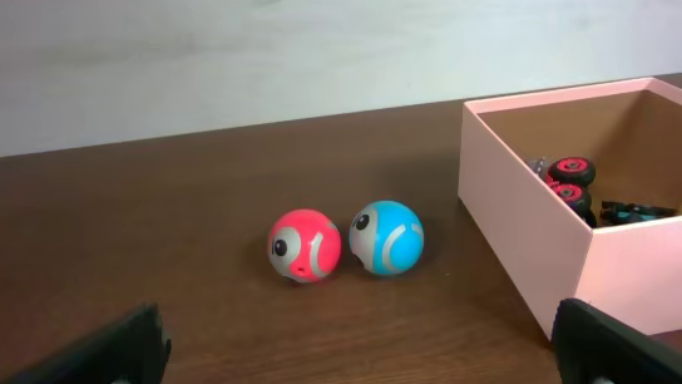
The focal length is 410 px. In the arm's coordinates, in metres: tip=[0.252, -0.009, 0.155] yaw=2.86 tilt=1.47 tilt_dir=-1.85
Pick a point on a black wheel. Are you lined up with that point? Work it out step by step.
Black wheel: at (572, 171)
Going straight down, the gripper lands: below the image
Offset right in the image ≈ 0.162 m
Offset up in the image ≈ 0.219 m
Image right, in the arm's axes = (cos(yaw), sin(yaw)) = (cos(2.86), sin(2.86)) = (-0.961, 0.278)
Image up, in the arm's axes = (-sin(yaw), cos(yaw)) = (-0.278, -0.961)
Move = offset right × image right + offset up × image up = 0.162 × (-0.961, 0.278) + 0.219 × (-0.278, -0.961) = (-0.217, -0.165) m
Target = tip + move = (0.252, -0.009) + (-0.217, -0.165) = (0.035, -0.174) m
Length of the move = √((-0.217)² + (-0.165)²) = 0.273 m
Lined up (within 0.02 m)? 0.273 ≥ 0.02, so no
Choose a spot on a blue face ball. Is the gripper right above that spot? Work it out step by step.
Blue face ball: at (385, 236)
Going straight down, the gripper lands: below the image
Offset right in the image ≈ 0.008 m
Offset up in the image ≈ 0.170 m
Image right, in the arm's axes = (cos(yaw), sin(yaw)) = (cos(2.86), sin(2.86)) = (-0.961, 0.278)
Image up, in the arm's axes = (-sin(yaw), cos(yaw)) = (-0.278, -0.961)
Move = offset right × image right + offset up × image up = 0.008 × (-0.961, 0.278) + 0.170 × (-0.278, -0.961) = (-0.055, -0.161) m
Target = tip + move = (0.252, -0.009) + (-0.055, -0.161) = (0.197, -0.170) m
Length of the move = √((-0.055)² + (-0.161)²) = 0.170 m
Lined up (within 0.02 m)? 0.170 ≥ 0.02, so no
